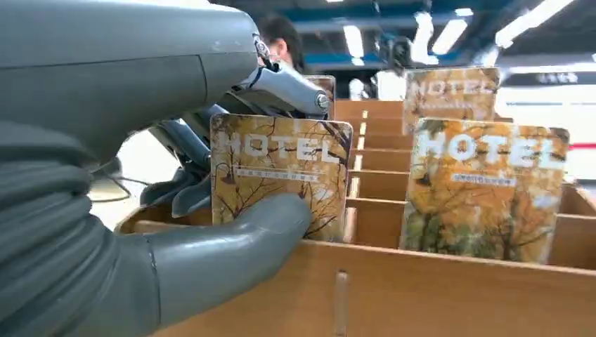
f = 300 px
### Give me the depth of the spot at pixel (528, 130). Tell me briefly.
The distance between the lens and the spot at pixel (528, 130) is 0.132m.

